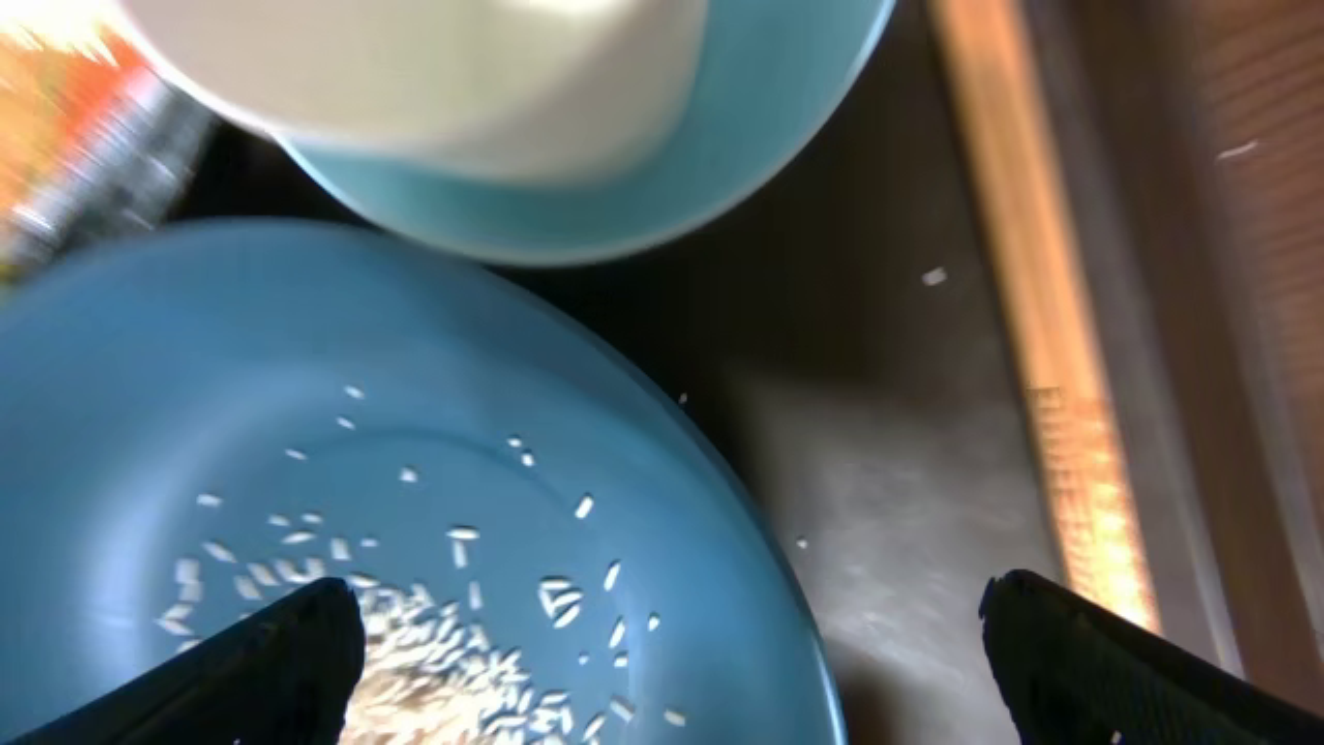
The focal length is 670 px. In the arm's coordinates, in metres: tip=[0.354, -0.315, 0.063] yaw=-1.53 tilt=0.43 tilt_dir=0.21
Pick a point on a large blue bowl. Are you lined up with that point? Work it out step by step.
Large blue bowl: at (191, 342)
Spot straight below the gripper: (680, 528)
Gap right in the image ≈ -0.110 m
Gap up in the image ≈ 0.040 m
Image right, in the arm's axes = (cos(yaw), sin(yaw)) = (cos(-1.53), sin(-1.53)) = (0.041, -0.999)
Image up, in the arm's axes = (-sin(yaw), cos(yaw)) = (0.999, 0.041)
Move = gap right × image right + gap up × image up = -0.110 × (0.041, -0.999) + 0.040 × (0.999, 0.041) = (0.035, 0.112) m
Goal = tip + move = (0.354, -0.315) + (0.035, 0.112) = (0.389, -0.203) m
Length of the move = √(0.035² + 0.112²) = 0.117 m
Lined up (within 0.02 m)? 0.117 ≥ 0.02, so no
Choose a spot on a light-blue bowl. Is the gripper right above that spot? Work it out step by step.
Light-blue bowl: at (789, 48)
Spot straight below the gripper: (680, 528)
Gap right in the image ≈ 0.022 m
Gap up in the image ≈ 0.099 m
Image right, in the arm's axes = (cos(yaw), sin(yaw)) = (cos(-1.53), sin(-1.53)) = (0.041, -0.999)
Image up, in the arm's axes = (-sin(yaw), cos(yaw)) = (0.999, 0.041)
Move = gap right × image right + gap up × image up = 0.022 × (0.041, -0.999) + 0.099 × (0.999, 0.041) = (0.100, -0.018) m
Goal = tip + move = (0.354, -0.315) + (0.100, -0.018) = (0.454, -0.333) m
Length of the move = √(0.100² + (-0.018)²) = 0.102 m
Lined up (within 0.02 m)? 0.102 ≥ 0.02, so no
